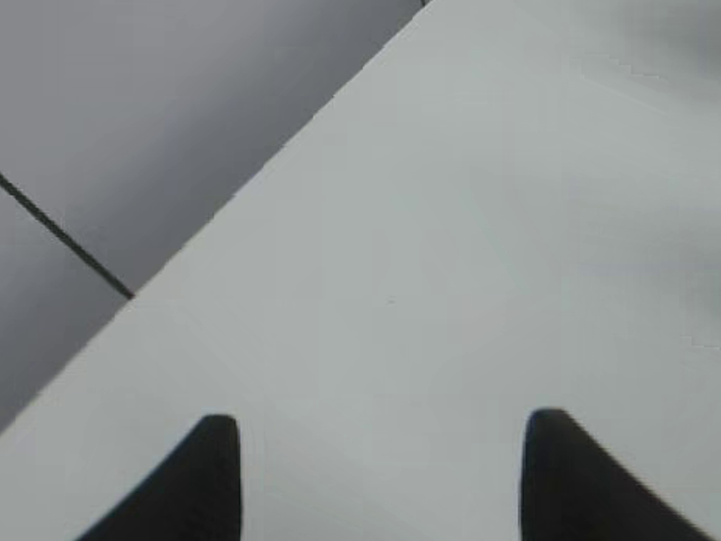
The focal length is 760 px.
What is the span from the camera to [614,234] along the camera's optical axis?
0.41 m

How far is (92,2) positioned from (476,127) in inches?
10.70

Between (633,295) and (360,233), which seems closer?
(633,295)

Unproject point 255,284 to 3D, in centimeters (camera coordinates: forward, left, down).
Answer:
(50.2, 6.9, 0.9)

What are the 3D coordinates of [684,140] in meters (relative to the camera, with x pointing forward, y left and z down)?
(0.428, -0.182, -0.073)

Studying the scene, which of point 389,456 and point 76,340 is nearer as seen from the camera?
point 389,456

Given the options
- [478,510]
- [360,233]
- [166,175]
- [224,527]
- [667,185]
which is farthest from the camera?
[166,175]

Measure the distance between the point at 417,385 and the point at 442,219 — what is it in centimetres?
11.2

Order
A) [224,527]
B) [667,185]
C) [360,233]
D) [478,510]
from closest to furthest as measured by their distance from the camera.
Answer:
[224,527], [478,510], [667,185], [360,233]

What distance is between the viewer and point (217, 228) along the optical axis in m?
0.55

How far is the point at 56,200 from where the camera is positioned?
0.55 m

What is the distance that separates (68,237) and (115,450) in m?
0.18

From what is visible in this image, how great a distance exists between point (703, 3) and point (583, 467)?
472 millimetres

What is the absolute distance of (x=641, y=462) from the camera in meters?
0.34

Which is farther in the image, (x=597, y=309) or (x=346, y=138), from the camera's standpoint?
(x=346, y=138)

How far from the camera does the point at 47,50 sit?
50.6cm

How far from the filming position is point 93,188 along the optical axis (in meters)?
0.57

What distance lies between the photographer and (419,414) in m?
0.40

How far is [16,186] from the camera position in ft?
1.74

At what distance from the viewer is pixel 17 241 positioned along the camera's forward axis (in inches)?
21.46

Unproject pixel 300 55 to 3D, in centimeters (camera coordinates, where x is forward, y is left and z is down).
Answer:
(64.1, 5.1, -18.3)

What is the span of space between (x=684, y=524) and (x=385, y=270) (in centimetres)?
37.6

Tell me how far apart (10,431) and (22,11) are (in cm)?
27.6
